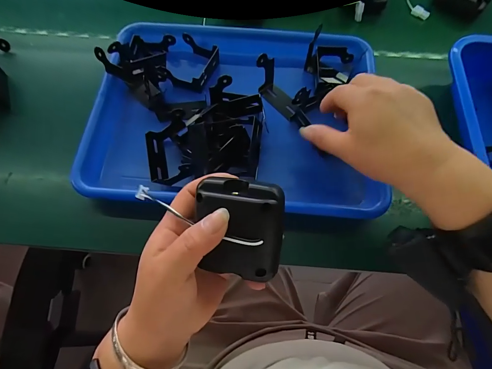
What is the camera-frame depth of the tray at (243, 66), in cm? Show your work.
Edges: (73, 162), (391, 188)
True size across the view ≈ 39.3 cm
Apparent size = sqrt((391 - 73)^2 + (188 - 162)^2) = 319 px
Focal length ≈ 290 px
Distance = focal length * true size / apparent size = 290 * 39.3 / 319 = 35.7 cm
